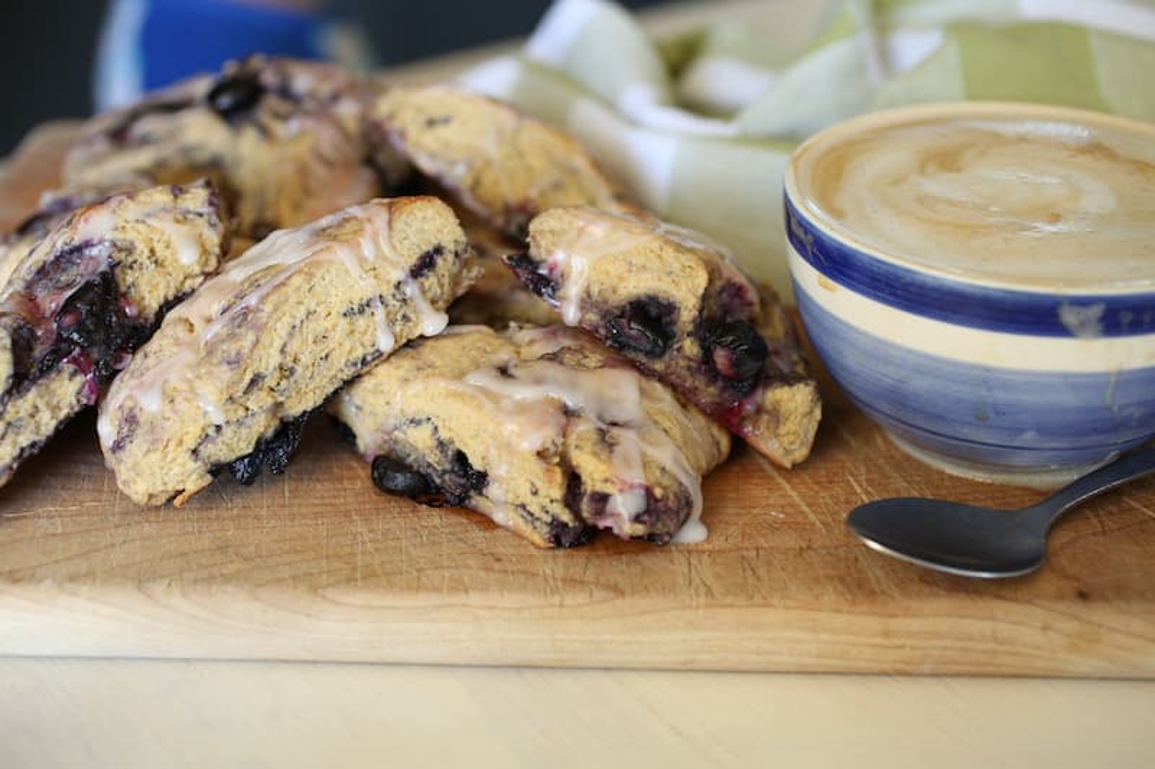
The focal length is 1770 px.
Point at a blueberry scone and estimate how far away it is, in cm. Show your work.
Pixel: (534, 436)
Endpoints: (338, 396), (708, 471)
Size in pixels = √((708 − 338)² + (471 − 396)²) = 378 px
Physical size ≈ 9.2 cm
Depth = focal length × physical size / size in pixels = 1770 × 9.2 / 378 = 43.1 cm
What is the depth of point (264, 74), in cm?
56.6
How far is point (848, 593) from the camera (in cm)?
41.4
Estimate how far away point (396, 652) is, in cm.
41.5
